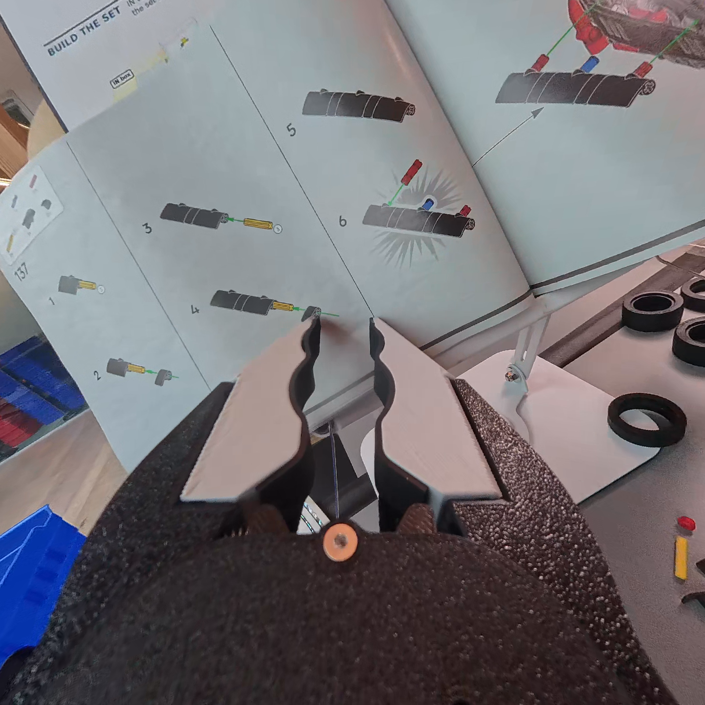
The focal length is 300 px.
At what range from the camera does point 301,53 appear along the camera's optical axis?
0.131 m

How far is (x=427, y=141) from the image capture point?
13.5 centimetres

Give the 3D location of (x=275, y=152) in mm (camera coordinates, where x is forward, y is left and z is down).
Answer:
(137, 35, -92)

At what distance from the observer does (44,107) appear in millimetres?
148

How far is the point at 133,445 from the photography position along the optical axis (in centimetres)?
16.2

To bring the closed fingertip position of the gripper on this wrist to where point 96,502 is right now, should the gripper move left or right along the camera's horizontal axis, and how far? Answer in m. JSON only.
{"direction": "left", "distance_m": 1.589}

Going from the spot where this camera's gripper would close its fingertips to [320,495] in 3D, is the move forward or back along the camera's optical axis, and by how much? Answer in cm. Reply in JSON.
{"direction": "forward", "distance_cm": 17.2}

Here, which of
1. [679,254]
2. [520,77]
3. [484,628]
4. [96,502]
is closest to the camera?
[484,628]

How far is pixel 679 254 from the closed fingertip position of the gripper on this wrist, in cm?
45.0

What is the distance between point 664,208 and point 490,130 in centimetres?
8.1

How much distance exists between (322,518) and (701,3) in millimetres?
382

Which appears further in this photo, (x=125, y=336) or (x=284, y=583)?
(x=125, y=336)

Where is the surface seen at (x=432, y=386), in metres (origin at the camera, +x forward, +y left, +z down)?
(0.093, -0.025, 0.011)

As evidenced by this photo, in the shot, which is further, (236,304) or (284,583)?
(236,304)

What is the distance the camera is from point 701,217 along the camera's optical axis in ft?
0.400

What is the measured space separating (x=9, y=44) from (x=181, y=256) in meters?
3.959

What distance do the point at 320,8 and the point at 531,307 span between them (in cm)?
16.4

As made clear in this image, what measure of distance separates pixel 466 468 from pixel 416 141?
14.0cm

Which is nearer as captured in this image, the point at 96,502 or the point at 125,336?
the point at 125,336

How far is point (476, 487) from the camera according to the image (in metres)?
0.065

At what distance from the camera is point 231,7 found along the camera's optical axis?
131mm

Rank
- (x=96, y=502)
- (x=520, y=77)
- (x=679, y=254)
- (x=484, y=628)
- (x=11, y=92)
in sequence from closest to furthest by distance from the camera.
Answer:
(x=484, y=628)
(x=520, y=77)
(x=679, y=254)
(x=96, y=502)
(x=11, y=92)

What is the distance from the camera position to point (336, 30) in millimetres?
129

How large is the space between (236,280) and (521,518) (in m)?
0.142

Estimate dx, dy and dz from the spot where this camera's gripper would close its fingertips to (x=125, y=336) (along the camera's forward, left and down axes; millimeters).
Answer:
(2, 118, 6)

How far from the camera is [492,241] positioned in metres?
0.140

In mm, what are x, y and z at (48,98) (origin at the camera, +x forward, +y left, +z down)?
(142, 146, -122)
